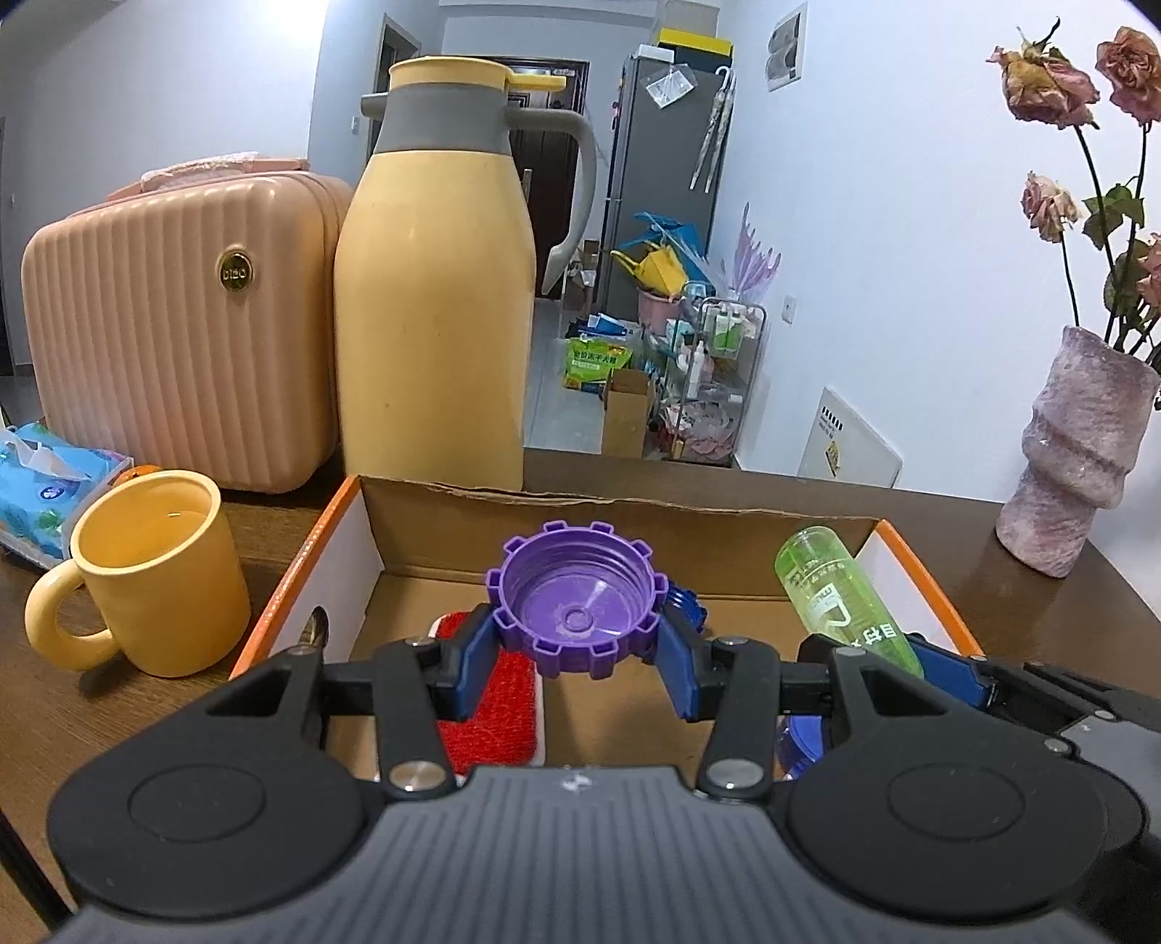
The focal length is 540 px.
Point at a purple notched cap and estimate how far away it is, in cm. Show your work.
Pixel: (577, 600)
Edges: (489, 597), (665, 602)
Span in pixels = √((665 - 489)² + (602 - 597)²) = 176 px
Physical span ≈ 5.0 cm
Depth = focal length · physical span / span in pixels = 540 · 5.0 / 176 = 15.3 cm
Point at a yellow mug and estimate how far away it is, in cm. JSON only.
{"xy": [157, 574], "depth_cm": 19.2}
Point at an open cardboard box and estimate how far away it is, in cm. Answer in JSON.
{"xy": [617, 509], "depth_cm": 30.1}
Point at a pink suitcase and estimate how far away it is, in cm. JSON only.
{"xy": [182, 327], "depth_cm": 28.2}
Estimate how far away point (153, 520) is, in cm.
24.8
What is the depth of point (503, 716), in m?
0.18
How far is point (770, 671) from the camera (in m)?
0.09
